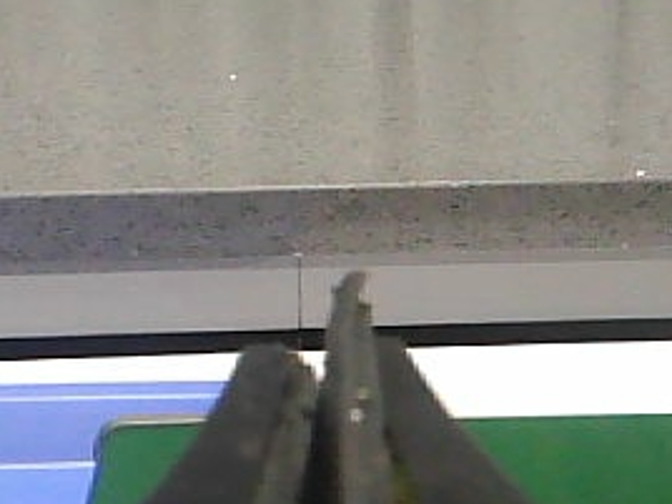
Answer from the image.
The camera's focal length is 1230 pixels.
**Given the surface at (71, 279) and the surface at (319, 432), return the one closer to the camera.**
the surface at (319, 432)

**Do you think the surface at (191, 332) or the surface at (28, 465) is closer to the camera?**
the surface at (28, 465)

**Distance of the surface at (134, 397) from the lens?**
approx. 577 millimetres

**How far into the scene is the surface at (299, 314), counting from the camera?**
approx. 670 millimetres

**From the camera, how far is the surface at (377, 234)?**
approx. 645 millimetres

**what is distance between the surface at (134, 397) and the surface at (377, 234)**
approx. 154 millimetres

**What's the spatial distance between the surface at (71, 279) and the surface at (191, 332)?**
approx. 71 millimetres

